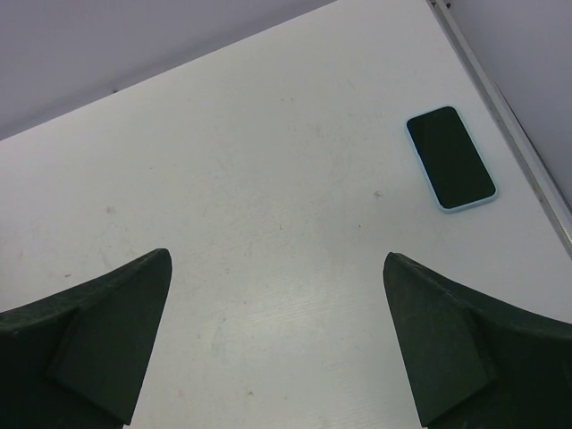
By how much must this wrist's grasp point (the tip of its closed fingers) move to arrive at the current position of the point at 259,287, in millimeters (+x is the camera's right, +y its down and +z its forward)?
(-31, 85, 343)

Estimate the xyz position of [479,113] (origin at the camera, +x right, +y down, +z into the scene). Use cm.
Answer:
(27.3, -13.9, 48.7)

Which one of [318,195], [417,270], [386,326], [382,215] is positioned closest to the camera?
[417,270]

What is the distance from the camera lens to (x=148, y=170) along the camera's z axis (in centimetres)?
61.3

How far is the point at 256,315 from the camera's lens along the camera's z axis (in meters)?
0.481

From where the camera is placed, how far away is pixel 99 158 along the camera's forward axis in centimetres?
65.3

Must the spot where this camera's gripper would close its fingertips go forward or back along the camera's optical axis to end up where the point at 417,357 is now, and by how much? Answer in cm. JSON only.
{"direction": "back", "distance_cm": 3.7}

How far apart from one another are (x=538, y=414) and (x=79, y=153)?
766 mm

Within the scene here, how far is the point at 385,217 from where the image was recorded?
0.476 m

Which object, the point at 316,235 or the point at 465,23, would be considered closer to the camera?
the point at 316,235

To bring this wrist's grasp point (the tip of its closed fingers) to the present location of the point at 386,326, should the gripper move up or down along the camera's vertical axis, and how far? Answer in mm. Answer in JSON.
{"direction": "down", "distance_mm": 121}

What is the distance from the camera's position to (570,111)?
15.63 inches

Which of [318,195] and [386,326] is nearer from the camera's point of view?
[386,326]

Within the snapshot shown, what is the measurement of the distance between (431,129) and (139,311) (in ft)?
1.560

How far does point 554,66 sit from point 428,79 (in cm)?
16.0

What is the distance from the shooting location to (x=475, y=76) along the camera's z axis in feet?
1.678

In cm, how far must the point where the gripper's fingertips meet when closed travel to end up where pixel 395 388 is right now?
34.7

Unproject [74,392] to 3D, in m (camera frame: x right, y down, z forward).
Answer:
(-0.048, 0.041, 0.080)

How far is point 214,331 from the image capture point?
490 millimetres

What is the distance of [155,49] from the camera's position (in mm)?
653

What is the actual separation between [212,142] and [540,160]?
48.2 centimetres

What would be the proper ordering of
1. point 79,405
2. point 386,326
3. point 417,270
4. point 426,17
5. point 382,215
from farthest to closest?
1. point 426,17
2. point 382,215
3. point 386,326
4. point 417,270
5. point 79,405

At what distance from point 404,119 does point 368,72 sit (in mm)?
104

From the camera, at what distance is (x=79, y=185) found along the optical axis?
0.647 m

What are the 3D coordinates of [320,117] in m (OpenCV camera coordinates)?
(0.057, -0.151, 0.554)

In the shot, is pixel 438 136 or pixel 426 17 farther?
pixel 426 17

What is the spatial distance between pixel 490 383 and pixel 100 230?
0.636 metres
